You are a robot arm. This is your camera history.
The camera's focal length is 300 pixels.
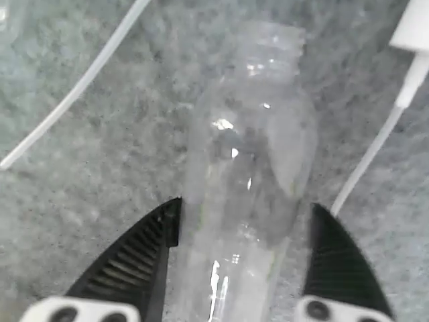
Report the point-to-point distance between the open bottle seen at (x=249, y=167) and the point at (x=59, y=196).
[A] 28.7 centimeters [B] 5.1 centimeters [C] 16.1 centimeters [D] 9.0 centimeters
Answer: D
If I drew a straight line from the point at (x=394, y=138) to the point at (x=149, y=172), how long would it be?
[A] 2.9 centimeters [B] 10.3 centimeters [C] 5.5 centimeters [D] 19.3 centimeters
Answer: B
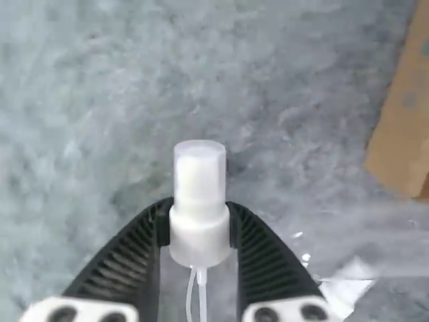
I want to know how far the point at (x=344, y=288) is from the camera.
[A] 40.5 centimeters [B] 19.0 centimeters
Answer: B
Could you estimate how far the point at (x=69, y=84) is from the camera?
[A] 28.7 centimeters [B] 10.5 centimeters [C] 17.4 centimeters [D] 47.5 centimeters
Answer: C
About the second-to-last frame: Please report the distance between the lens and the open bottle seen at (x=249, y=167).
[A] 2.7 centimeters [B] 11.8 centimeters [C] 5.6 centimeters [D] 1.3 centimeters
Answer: B
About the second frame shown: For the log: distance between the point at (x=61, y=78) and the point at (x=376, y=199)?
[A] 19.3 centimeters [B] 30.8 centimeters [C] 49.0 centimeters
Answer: A
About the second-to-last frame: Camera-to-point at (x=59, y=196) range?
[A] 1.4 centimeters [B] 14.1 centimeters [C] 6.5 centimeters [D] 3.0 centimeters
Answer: B
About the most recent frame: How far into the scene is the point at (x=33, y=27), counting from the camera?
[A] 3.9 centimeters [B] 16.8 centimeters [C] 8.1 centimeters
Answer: B
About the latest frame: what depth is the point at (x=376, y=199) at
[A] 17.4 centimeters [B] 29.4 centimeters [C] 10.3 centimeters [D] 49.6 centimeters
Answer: A
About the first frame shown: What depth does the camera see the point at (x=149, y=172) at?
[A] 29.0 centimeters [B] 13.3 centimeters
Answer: B
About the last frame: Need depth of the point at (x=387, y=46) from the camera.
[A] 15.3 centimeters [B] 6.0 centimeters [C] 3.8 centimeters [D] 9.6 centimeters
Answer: A
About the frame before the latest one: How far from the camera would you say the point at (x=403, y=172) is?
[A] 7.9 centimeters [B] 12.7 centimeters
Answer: B
